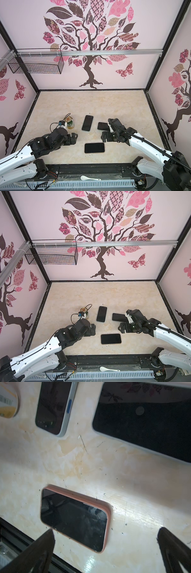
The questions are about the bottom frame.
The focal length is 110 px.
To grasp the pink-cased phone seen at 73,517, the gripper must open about 0.082 m.
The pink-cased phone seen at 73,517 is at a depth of 0.192 m.
